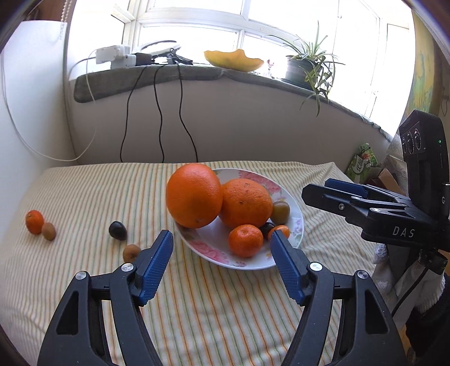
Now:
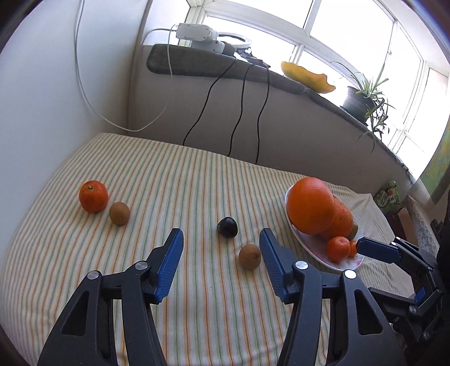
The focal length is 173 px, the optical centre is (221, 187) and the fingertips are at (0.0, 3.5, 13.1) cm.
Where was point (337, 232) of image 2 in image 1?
[241, 220]
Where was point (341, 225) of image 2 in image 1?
[244, 210]
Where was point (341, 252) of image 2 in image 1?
[244, 244]
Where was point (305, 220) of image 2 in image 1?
[179, 212]
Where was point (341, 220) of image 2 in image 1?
[242, 205]
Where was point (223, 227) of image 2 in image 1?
[111, 231]
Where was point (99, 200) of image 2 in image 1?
[35, 224]
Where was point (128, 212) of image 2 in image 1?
[53, 230]
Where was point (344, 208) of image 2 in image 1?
[253, 188]
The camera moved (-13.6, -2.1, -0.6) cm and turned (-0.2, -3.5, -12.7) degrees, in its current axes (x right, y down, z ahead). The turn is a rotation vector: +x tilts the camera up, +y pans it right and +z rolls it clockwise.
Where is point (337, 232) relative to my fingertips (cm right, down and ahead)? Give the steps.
Match in image 1: (241, 220)
Lens distortion: too large to triangulate
Estimated depth ≈ 19.7 cm
Right of the camera ≈ 16.2 cm
Down from the camera ≈ 6.4 cm
Offset = (right, down, depth) − fingertips = (16.2, 6.4, 19.7) − (0.0, 3.5, 13.1) = (16.2, 2.9, 6.6) cm
Between the fingers? no
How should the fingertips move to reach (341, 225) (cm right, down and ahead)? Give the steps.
Match in image 1: (244, 210)
Lens distortion: too large to triangulate
Estimated depth ≈ 19.6 cm
Right of the camera ≈ 16.8 cm
Down from the camera ≈ 5.4 cm
Offset = (right, down, depth) − fingertips = (16.8, 5.4, 19.6) − (0.0, 3.5, 13.1) = (16.8, 1.9, 6.5) cm
Between the fingers? no
